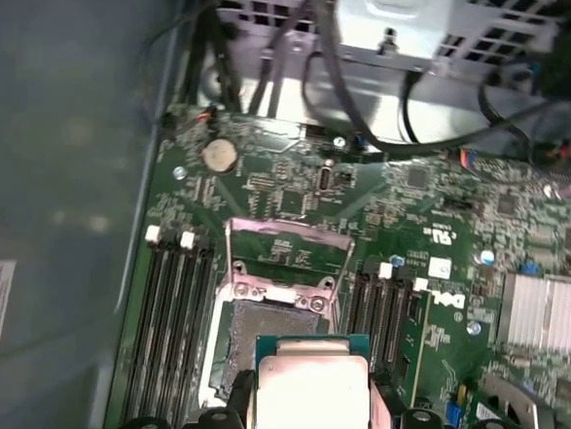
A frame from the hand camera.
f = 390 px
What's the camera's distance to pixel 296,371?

Roughly 14.4 cm from the viewpoint.

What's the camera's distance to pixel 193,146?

Roughly 24.7 cm from the viewpoint.

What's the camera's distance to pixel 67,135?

Roughly 15.7 cm from the viewpoint.

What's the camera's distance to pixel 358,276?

Roughly 23.4 cm from the viewpoint.

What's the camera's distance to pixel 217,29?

Roughly 25.9 cm from the viewpoint.

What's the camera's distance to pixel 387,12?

Roughly 16.7 cm from the viewpoint.

